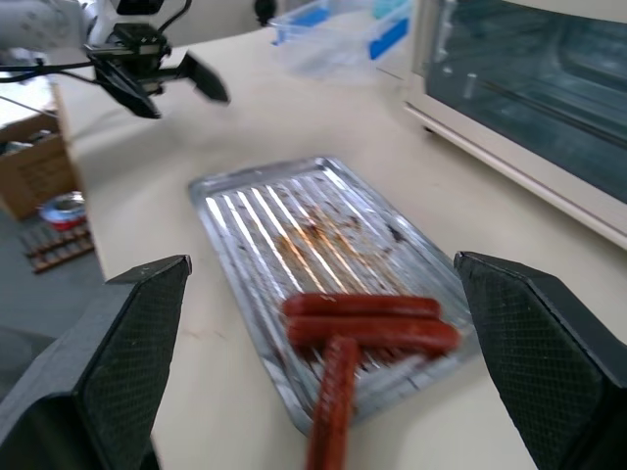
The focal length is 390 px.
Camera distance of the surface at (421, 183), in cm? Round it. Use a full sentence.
The z-distance from the camera to the surface at (421, 183) is 37 centimeters.
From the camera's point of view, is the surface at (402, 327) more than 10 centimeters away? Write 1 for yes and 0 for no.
1
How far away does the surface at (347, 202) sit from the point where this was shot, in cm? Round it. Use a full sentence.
Measured from the camera, the surface at (347, 202) is 34 centimeters away.
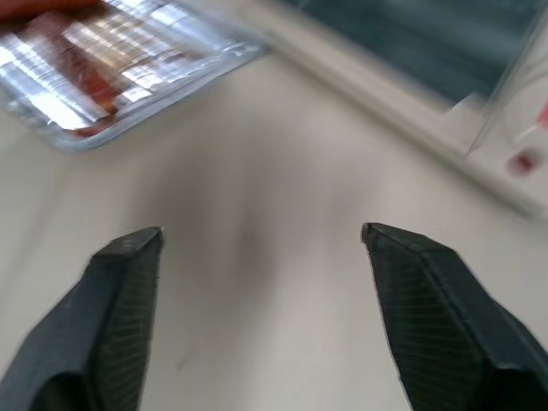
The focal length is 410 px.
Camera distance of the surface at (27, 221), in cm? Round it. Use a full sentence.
The z-distance from the camera to the surface at (27, 221) is 25 centimeters.
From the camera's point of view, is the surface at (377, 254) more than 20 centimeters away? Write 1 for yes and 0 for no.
0
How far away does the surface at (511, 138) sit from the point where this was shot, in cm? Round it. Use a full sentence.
Measured from the camera, the surface at (511, 138) is 26 centimeters away.
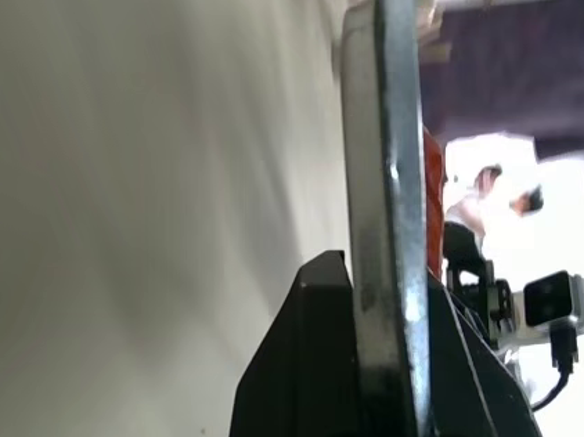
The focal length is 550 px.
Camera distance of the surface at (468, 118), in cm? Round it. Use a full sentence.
The z-distance from the camera to the surface at (468, 118) is 97 centimeters.
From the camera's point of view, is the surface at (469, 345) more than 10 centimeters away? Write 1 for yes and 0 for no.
0
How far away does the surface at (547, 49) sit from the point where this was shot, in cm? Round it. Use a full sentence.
Measured from the camera, the surface at (547, 49) is 92 centimeters away.
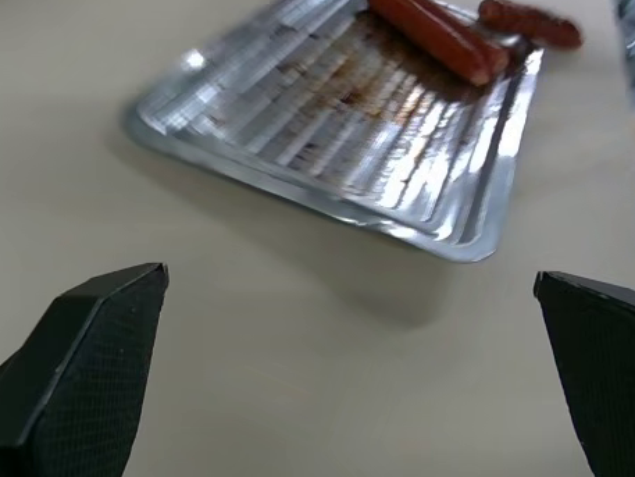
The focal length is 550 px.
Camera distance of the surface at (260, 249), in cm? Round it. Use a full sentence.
The z-distance from the camera to the surface at (260, 249) is 20 centimeters.
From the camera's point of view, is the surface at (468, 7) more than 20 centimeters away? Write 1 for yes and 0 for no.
1
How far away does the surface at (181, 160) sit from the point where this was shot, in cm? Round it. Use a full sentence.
Measured from the camera, the surface at (181, 160) is 22 centimeters away.
